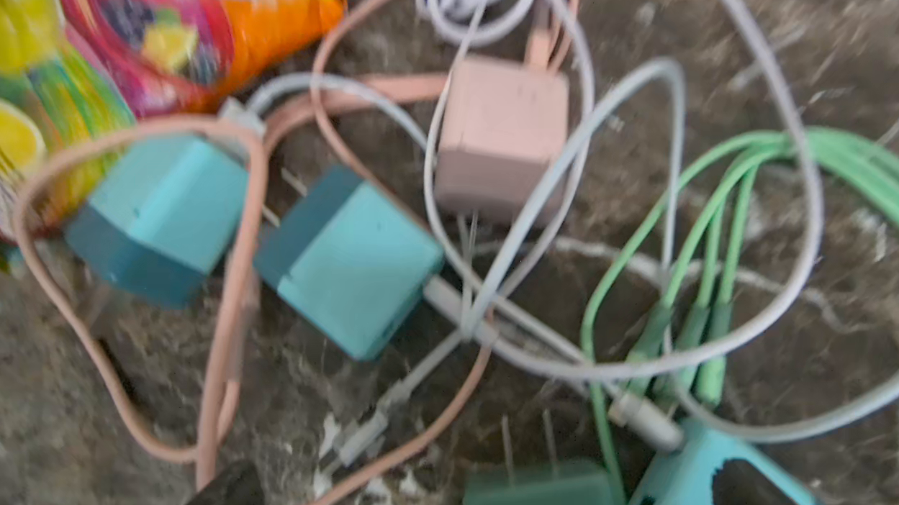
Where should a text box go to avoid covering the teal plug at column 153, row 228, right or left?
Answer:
Right.
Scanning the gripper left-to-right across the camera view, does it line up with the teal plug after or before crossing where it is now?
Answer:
Before.
